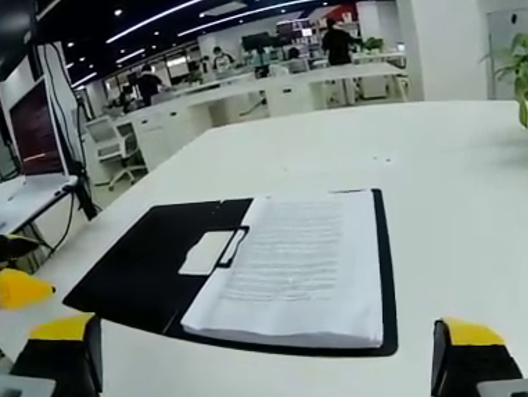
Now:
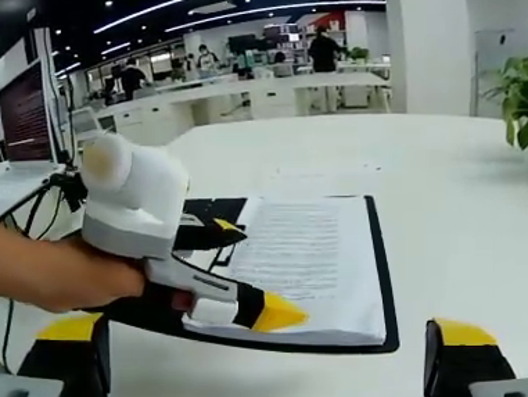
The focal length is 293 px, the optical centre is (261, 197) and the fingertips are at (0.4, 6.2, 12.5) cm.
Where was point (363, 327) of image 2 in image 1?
[358, 329]
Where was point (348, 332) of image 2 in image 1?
[342, 335]
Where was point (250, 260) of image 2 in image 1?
[251, 261]
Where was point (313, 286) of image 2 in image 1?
[311, 287]
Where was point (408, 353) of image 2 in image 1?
[406, 356]
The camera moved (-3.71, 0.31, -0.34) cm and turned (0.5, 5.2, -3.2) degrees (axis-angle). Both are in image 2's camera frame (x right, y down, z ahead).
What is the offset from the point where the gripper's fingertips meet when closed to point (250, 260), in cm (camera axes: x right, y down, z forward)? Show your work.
In image 1: (251, 261)
Lens distortion: small
Without the rotation = (251, 261) rotated by (-0.5, -5.2, 3.2) degrees = (221, 263)
Shift in x = 221 - 250 = -29 px
Pixels from centre = 221 - 261 = -40 px
Depth = (focal length * move right - pixels from centre * move ahead) / shift = (293 * (-3.71) - (-40) * (-0.34)) / (-29) = (-1087.03 - 13.6) / (-29) = -1100.63 / (-29) = 38.0 cm
Right of the camera = (x - centre x) * depth / focal length = (250 - 261) * 38.0 / 293 = -1.4 cm
Down from the camera = (y - centre y) * depth / focal length = (260 - 197) * 38.0 / 293 = 8.2 cm
From the fingertips = (right, down, depth) - fingertips = (-1.4, 8.2, 38.0) - (0.4, 6.2, 12.5) = (-1.8, 2.0, 25.5) cm
Between the fingers? no
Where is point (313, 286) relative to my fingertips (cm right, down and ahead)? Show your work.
In image 1: (311, 287)
Lens distortion: small
Without the rotation = (311, 287) rotated by (-0.5, -5.2, 3.2) degrees = (279, 291)
Shift in x = 279 - 313 = -34 px
Pixels from centre = 279 - 261 = 18 px
Depth = (focal length * move right - pixels from centre * move ahead) / shift = (293 * (-3.71) - 18 * (-0.34)) / (-34) = (-1087.03 - (-6.12)) / (-34) = -1080.91 / (-34) = 31.8 cm
Right of the camera: about 5.9 cm
Down from the camera: about 10.0 cm
From the fingertips = (right, down, depth) - fingertips = (5.9, 10.0, 31.8) - (0.4, 6.2, 12.5) = (5.5, 3.8, 19.3) cm
Between the fingers? no
